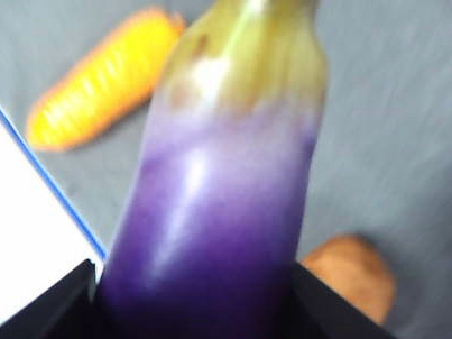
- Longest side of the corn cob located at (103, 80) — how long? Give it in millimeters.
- ~142 mm
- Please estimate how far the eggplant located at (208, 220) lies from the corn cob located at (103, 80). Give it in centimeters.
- ~26.9 cm
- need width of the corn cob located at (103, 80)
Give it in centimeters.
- ~5.1 cm
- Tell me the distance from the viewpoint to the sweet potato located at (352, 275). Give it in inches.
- ~11.7 in
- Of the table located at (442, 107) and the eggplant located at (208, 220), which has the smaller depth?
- The eggplant
